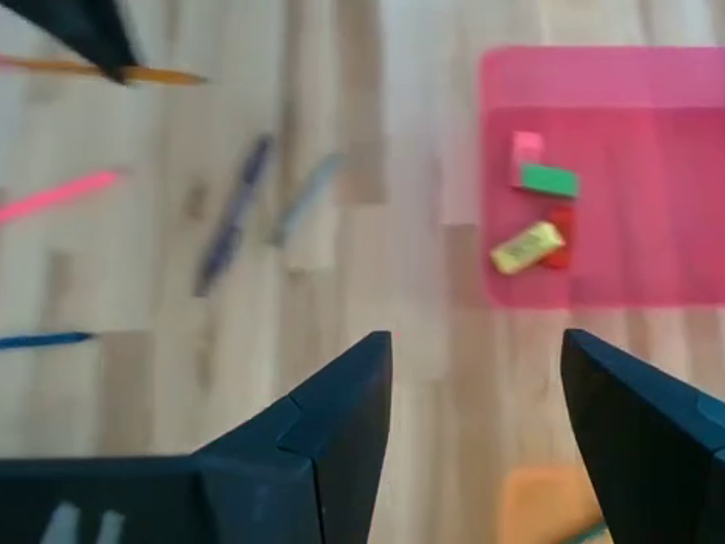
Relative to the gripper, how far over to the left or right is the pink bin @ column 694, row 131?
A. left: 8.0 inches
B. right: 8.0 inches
B

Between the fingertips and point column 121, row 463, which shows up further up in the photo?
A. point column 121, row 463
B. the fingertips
B

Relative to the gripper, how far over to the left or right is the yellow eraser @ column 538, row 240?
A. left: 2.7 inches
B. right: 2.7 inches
B

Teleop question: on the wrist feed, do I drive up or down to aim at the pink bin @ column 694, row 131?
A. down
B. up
B

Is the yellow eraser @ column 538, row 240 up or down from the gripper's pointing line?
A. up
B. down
B

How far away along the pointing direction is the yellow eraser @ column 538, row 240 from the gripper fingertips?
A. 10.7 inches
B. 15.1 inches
A

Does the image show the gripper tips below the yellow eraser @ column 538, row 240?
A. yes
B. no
A

